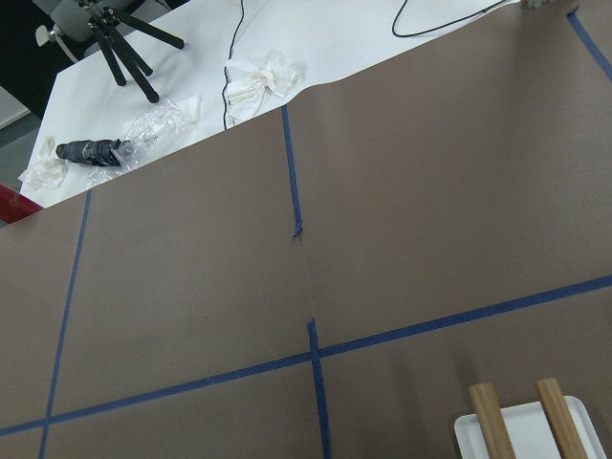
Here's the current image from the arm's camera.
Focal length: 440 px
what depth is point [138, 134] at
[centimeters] 97
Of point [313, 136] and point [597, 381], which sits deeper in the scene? point [313, 136]
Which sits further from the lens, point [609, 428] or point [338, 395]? point [338, 395]
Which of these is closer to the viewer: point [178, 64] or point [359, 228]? point [359, 228]
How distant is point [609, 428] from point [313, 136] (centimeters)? 48
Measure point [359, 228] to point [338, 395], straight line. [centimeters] 19
